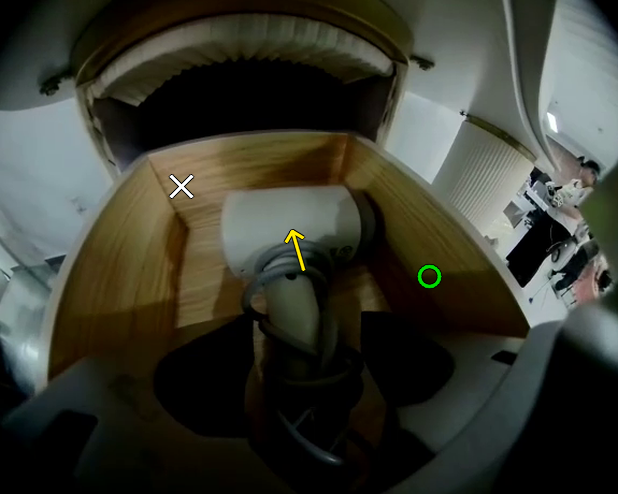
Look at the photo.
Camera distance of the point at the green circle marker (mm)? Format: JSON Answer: {"result_mm": 94}
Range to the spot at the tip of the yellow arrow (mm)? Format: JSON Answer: {"result_mm": 104}
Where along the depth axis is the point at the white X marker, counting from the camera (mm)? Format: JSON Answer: {"result_mm": 128}
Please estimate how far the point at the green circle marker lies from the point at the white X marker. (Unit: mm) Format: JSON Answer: {"result_mm": 223}
